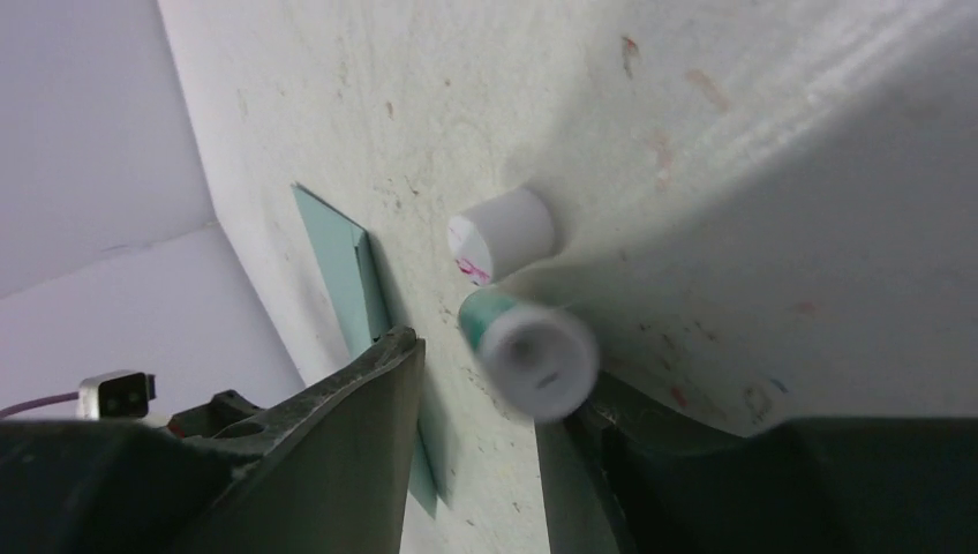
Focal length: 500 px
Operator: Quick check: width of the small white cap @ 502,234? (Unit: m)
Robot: 0.018 metres.
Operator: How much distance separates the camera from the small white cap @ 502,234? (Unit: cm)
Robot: 12.1 centimetres.
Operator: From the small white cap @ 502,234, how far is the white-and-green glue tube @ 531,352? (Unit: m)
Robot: 0.033 metres.
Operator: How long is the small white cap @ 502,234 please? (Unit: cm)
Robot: 2.7 centimetres.
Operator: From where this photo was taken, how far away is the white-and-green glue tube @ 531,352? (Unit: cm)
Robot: 10.2 centimetres.
